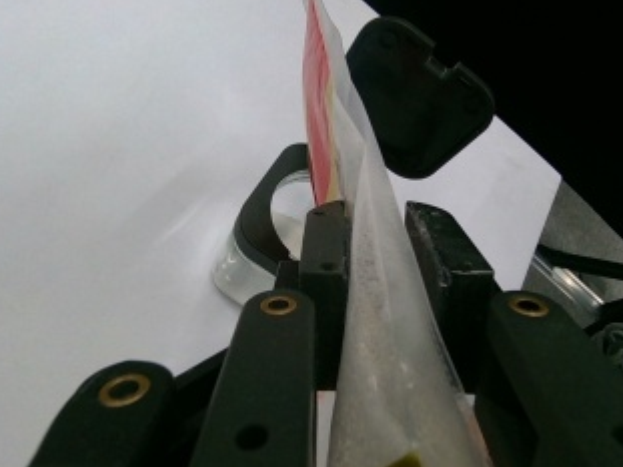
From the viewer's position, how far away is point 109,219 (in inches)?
10.49

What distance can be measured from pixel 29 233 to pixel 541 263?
1387mm

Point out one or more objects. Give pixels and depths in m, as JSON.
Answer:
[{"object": "pouch", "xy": [379, 323], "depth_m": 0.078}]

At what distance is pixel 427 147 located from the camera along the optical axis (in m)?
0.22

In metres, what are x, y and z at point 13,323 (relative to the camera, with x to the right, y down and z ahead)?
(-0.152, 0.046, 0.229)

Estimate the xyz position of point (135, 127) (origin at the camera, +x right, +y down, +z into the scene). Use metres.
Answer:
(-0.118, -0.071, 0.296)

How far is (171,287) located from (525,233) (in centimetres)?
31.1

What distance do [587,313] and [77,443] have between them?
1559 mm

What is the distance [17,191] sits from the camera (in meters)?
0.25

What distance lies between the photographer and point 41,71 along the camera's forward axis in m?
0.29

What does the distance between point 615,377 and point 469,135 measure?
162mm

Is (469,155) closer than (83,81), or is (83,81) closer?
(83,81)

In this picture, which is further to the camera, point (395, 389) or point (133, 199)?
point (133, 199)

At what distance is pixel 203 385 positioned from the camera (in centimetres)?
7.2

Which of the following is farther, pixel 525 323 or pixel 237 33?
pixel 237 33

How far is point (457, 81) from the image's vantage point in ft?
0.61

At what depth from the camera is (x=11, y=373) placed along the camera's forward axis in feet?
0.72

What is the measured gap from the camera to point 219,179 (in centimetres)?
30.4
